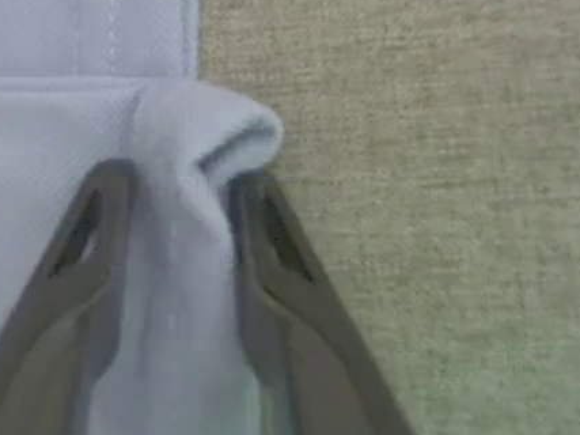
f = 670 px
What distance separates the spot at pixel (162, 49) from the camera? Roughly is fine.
4 in
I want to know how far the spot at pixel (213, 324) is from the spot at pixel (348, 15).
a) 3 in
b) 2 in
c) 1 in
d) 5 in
b
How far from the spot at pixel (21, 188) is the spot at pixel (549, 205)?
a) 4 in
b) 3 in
b
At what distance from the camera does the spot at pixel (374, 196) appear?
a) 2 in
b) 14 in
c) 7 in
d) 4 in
d
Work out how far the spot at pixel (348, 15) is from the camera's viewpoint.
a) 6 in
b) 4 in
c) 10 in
b
